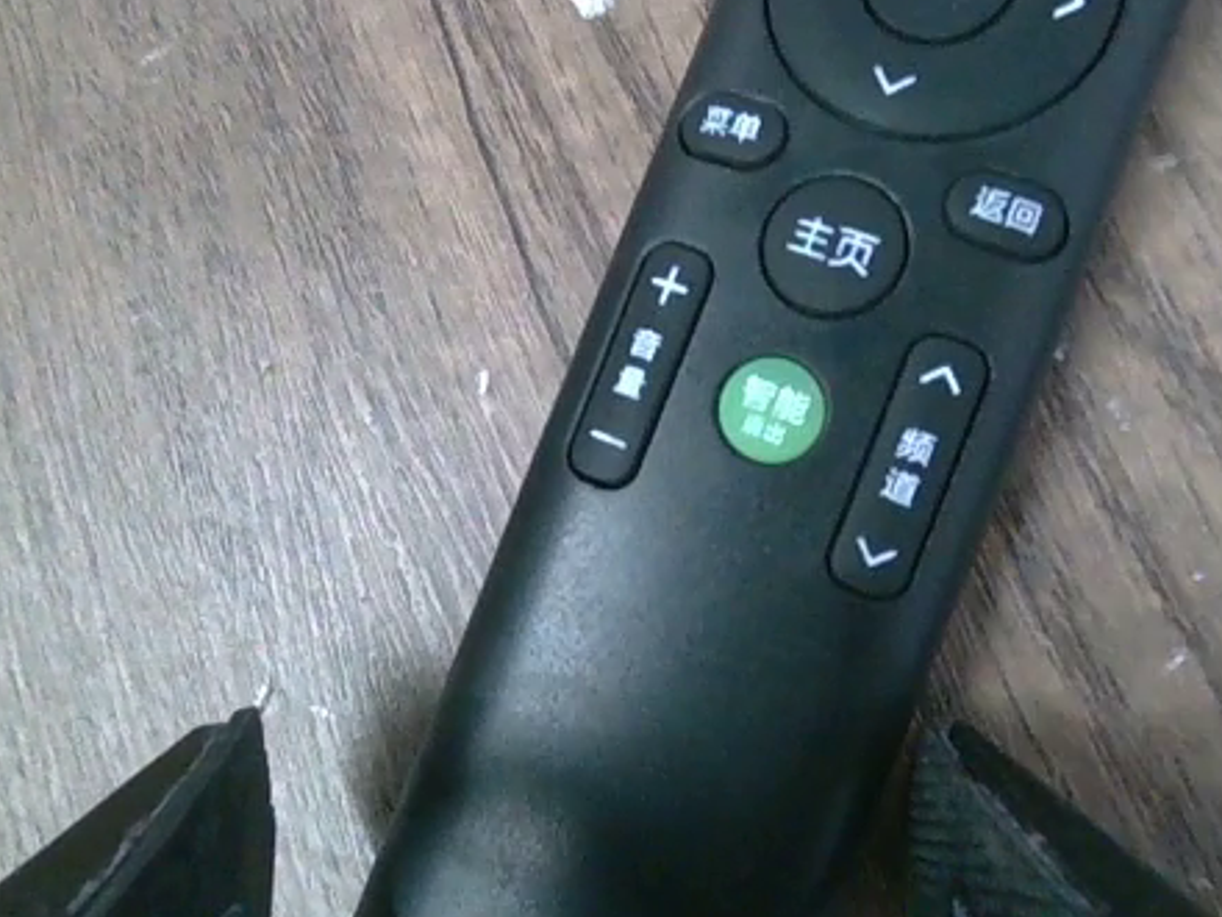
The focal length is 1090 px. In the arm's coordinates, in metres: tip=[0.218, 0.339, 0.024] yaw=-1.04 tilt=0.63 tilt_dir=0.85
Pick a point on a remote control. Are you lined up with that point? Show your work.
Remote control: at (654, 768)
Going straight down, the gripper lands at: (632, 791)
Gap right in the image: about 0.003 m
Gap up in the image: about 0.003 m
Image right, in the arm's axes = (cos(yaw), sin(yaw)) = (cos(-1.04), sin(-1.04)) = (0.506, -0.862)
Image up, in the arm's axes = (-sin(yaw), cos(yaw)) = (0.862, 0.506)
Move = gap right * image right + gap up * image up = 0.003 * (0.506, -0.862) + 0.003 * (0.862, 0.506) = (0.004, -0.001) m
Goal = tip + move = (0.218, 0.339) + (0.004, -0.001) = (0.222, 0.338) m
Distance to move = sqrt(0.004^2 + (-0.001)^2) = 0.004 m
Lined up (within 0.02 m)? 0.004 < 0.02, so yes
